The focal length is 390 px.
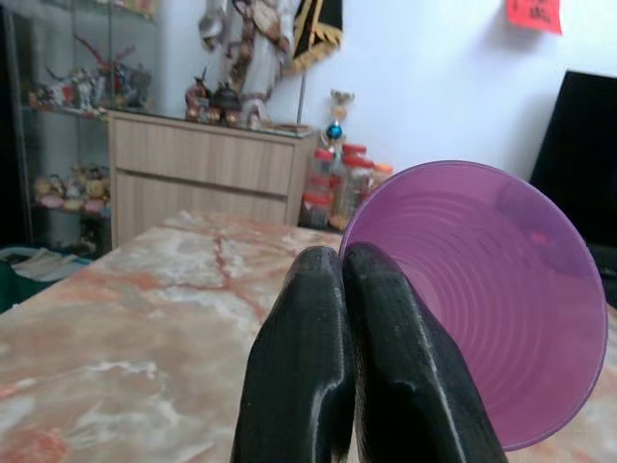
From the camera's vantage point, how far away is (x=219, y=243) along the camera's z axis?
71.8 centimetres

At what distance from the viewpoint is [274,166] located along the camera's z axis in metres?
1.121

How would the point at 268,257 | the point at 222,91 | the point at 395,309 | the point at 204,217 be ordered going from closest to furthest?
the point at 395,309, the point at 268,257, the point at 204,217, the point at 222,91

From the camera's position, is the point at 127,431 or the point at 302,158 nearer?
the point at 127,431

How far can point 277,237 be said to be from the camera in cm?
79.9

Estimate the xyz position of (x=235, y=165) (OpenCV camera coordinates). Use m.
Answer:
(-0.217, -0.189, 1.133)

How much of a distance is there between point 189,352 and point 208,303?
0.107 m

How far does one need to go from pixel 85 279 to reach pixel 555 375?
556mm

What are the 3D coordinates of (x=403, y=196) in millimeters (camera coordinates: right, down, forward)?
(31, -11, 128)

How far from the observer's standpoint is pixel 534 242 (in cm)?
12.0

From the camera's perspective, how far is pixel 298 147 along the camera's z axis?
1113 millimetres

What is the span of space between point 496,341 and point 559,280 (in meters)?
0.030

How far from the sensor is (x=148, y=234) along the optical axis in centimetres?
70.0

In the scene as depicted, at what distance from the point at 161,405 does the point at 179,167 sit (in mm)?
922

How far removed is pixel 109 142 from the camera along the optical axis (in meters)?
1.156

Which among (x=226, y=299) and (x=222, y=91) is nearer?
(x=226, y=299)

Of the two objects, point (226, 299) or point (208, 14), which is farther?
point (208, 14)

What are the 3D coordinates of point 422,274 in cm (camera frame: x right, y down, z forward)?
(4.5, 1.8, 15.7)

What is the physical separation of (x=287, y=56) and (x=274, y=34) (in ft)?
0.332

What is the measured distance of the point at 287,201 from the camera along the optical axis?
1153 mm

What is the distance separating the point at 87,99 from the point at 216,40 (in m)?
0.549

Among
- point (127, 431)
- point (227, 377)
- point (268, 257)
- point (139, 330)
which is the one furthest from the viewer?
point (268, 257)

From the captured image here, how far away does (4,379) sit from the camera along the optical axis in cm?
34.0
